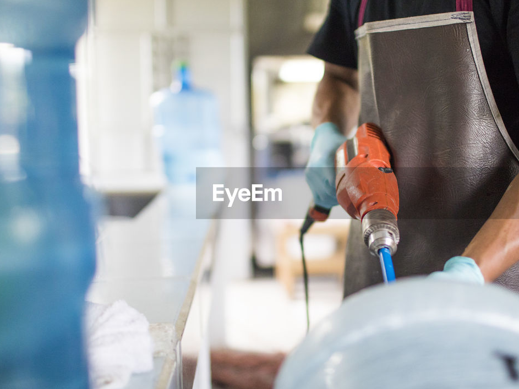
### Please give distance of the second blue rubber glove @ (x=323, y=164) from the white cabinet @ (x=147, y=56). Give it in m. Reply in plain English.
Approximately 2.48 metres.

### Between the second blue rubber glove @ (x=323, y=164) and the white cabinet, which is at greater depth? Reply in plain English.
The white cabinet.

